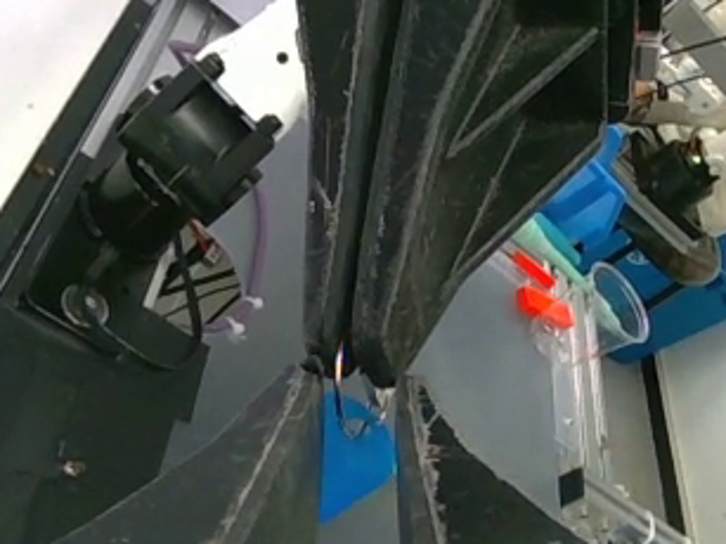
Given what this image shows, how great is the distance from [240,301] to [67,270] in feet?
0.461

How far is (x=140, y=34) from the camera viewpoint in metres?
0.767

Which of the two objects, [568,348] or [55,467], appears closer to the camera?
[55,467]

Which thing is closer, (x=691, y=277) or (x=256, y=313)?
(x=256, y=313)

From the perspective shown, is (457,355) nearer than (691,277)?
Yes

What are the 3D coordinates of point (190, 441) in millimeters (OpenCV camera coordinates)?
(-108, 106, 585)

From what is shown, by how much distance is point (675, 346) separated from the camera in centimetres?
290.5

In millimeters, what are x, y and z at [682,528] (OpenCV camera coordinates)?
(887, 712, 2545)

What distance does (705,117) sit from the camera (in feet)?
4.746

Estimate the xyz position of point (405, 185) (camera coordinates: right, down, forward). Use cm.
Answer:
(0.7, -1.3, 14.2)

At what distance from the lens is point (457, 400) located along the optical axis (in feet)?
2.638

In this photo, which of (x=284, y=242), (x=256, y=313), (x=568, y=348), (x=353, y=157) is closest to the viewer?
(x=353, y=157)

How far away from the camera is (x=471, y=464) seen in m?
0.102

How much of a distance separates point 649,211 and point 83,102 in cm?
99.6

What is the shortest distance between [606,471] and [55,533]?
0.580 metres

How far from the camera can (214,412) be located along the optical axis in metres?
0.610

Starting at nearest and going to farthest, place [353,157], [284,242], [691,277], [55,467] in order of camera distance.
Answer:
[353,157], [55,467], [284,242], [691,277]

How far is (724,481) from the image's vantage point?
2.532m

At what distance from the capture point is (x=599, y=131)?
185 millimetres

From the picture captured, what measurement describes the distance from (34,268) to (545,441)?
50.9 centimetres

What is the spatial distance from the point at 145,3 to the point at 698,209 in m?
1.063

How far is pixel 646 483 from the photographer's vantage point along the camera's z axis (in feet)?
8.627

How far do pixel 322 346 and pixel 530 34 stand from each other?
0.073 m
